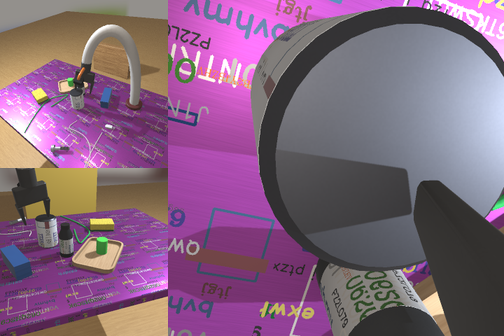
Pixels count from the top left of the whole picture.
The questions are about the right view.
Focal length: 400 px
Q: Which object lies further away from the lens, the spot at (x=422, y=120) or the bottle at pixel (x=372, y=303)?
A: bottle at pixel (x=372, y=303)
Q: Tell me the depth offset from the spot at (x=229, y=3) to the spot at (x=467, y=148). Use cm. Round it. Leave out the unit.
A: -7
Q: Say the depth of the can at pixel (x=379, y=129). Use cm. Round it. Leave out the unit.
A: 10
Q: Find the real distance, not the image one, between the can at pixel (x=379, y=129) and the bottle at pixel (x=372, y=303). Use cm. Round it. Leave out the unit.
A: 11
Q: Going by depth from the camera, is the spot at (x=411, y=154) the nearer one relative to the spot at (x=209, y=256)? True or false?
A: true
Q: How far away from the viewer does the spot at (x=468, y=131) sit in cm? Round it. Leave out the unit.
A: 11
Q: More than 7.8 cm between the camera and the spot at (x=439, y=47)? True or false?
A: true
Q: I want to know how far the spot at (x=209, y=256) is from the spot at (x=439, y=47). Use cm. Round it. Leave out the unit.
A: 18
